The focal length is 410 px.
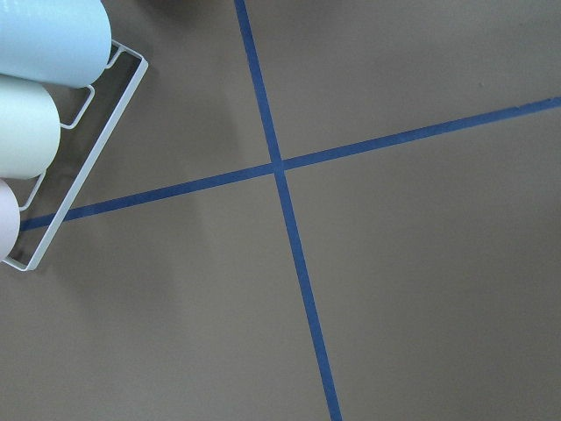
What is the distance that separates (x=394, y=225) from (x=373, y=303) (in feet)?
0.25

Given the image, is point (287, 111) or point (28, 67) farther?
point (287, 111)

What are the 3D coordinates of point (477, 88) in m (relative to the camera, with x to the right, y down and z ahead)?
(0.187, -0.119, 0.387)

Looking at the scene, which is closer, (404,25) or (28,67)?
(28,67)

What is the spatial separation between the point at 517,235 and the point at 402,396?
18.3 centimetres

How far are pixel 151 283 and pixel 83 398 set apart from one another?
123 mm

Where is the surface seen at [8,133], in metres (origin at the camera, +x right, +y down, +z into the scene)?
(-0.180, -0.052, 0.268)

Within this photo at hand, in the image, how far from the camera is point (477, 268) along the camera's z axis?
0.38 metres

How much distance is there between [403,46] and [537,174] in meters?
0.17

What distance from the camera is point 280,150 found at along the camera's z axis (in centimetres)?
38.8

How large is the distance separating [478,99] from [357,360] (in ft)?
0.89

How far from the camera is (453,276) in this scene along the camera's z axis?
37.8 cm

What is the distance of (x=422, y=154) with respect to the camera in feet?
1.26

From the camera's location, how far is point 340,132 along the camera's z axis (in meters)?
0.39

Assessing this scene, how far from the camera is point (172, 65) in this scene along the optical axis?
0.39m

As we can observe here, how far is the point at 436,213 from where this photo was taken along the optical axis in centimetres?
38.2

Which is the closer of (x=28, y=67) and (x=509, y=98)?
(x=28, y=67)

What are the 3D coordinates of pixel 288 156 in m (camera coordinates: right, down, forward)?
(0.007, -0.054, 0.387)

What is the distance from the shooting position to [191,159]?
38.8cm

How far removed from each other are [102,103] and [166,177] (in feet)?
0.31

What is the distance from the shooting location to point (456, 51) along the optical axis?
389 millimetres
